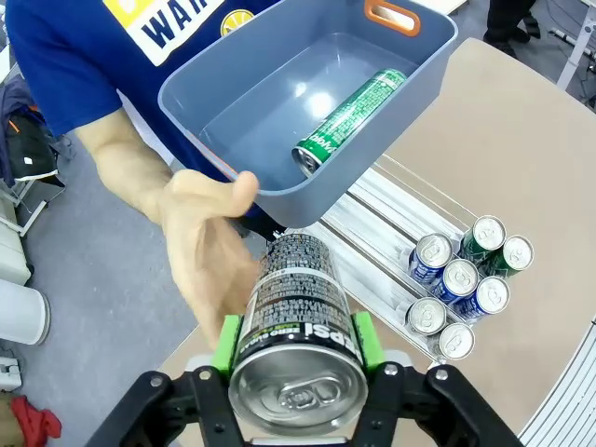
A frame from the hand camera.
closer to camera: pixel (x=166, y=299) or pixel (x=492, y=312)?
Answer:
Pixel (x=492, y=312).
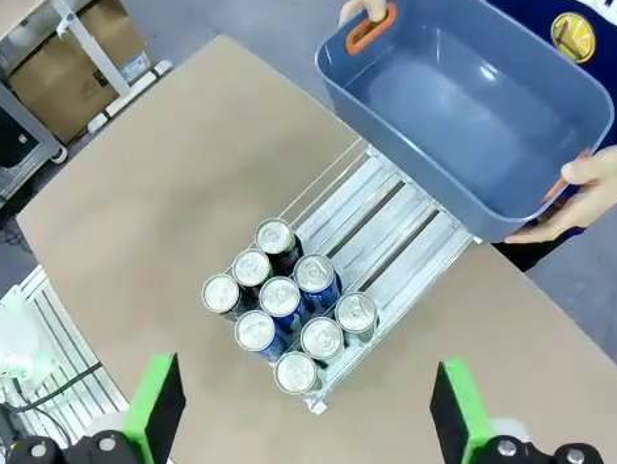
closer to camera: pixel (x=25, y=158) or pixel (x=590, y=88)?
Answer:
Pixel (x=590, y=88).
